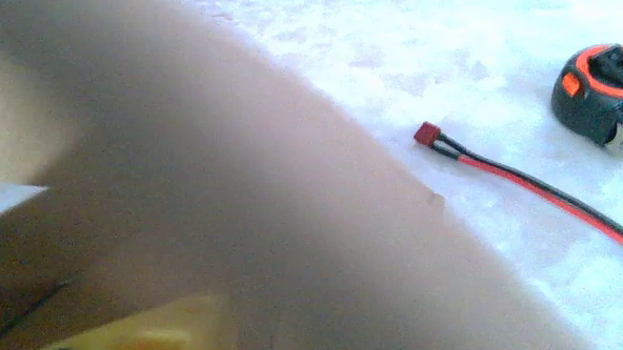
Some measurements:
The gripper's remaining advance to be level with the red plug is 165 mm.
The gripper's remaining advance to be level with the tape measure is 145 mm.
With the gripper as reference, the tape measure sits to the right.
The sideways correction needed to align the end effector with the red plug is 87 mm right.
